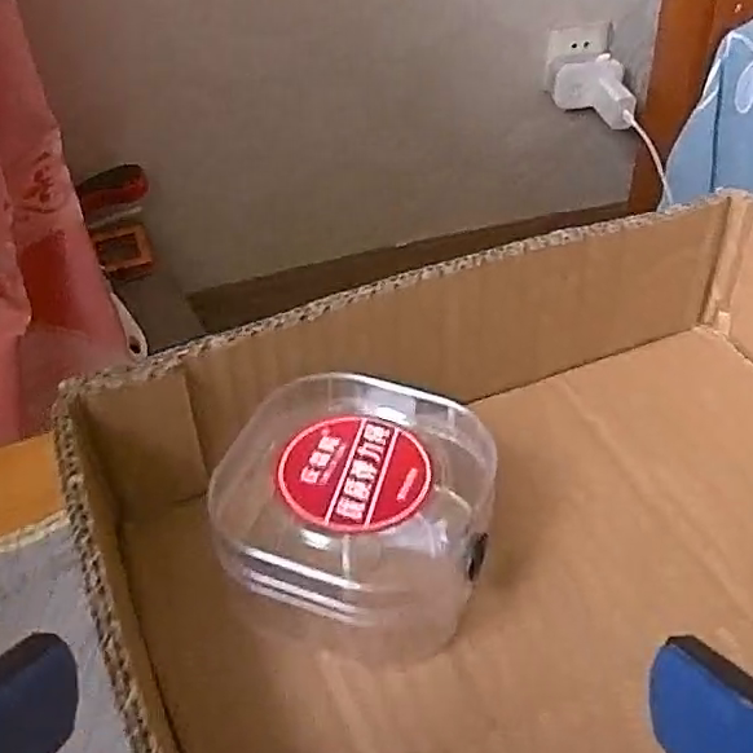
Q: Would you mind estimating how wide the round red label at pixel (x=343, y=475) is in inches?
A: 1.6
